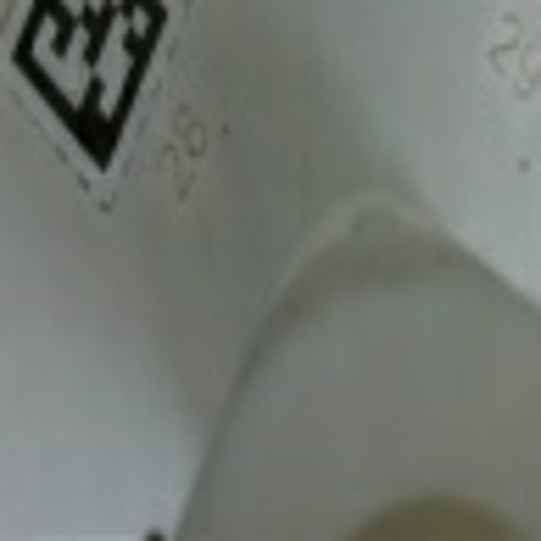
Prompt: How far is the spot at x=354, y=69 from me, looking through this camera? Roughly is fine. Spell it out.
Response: Sixteen centimetres.

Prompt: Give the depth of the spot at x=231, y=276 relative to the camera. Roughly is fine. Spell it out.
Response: Sixteen centimetres.

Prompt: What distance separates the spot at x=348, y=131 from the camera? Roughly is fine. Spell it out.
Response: Sixteen centimetres.

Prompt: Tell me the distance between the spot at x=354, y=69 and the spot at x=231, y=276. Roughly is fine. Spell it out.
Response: Three centimetres.

